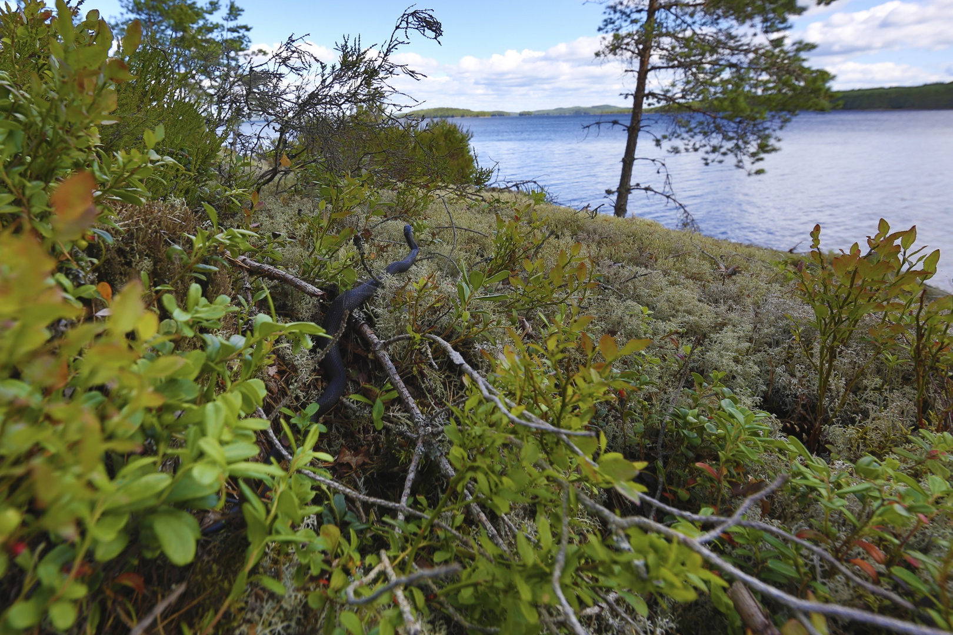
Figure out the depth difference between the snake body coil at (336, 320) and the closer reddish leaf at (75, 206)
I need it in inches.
The gap is 12.3 inches.

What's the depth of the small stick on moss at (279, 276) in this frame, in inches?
The camera is 19.7 inches from the small stick on moss at (279, 276).

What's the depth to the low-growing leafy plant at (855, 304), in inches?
Its depth is about 19.0 inches.

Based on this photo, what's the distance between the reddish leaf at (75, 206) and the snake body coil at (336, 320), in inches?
Around 12.5 inches, point to point.

